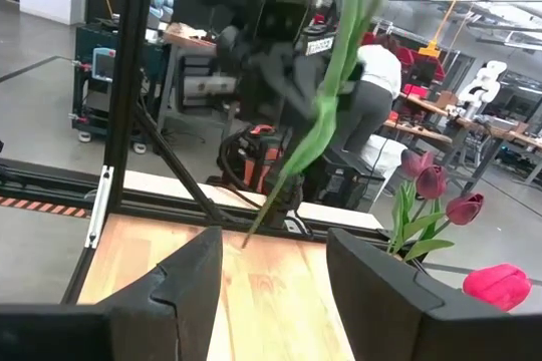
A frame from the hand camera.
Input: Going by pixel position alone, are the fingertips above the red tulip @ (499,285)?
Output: Yes.
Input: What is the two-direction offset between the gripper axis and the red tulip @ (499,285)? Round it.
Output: Right by 19 cm; down by 11 cm.
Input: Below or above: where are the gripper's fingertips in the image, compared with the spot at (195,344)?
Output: Above.
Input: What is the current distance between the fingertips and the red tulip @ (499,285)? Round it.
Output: Approx. 25 cm.
